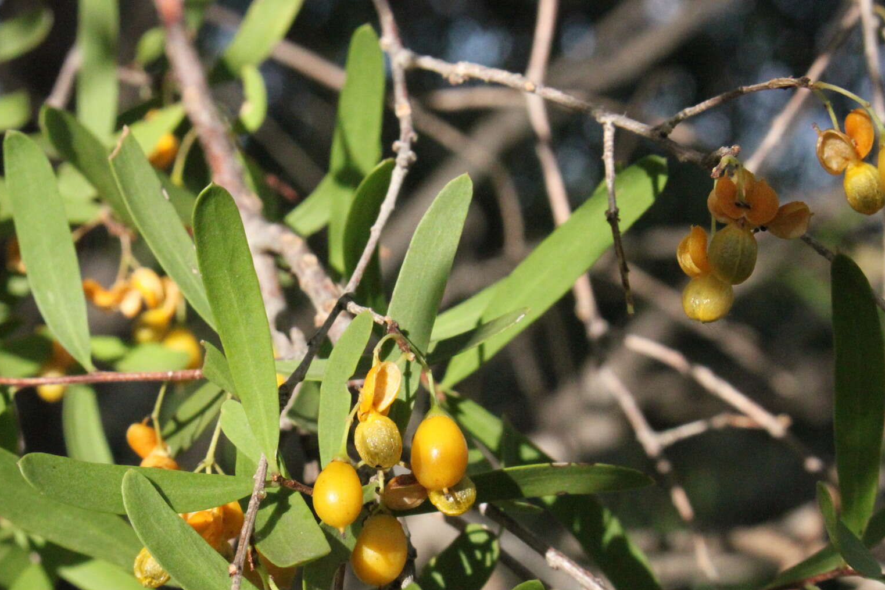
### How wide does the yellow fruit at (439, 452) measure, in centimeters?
approximately 0.9 centimeters

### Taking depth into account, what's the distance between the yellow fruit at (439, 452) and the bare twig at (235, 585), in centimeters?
approximately 4.0 centimeters

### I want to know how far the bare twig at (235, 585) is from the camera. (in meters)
approximately 0.176 meters

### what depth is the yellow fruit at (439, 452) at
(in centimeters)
approximately 18.4 centimeters

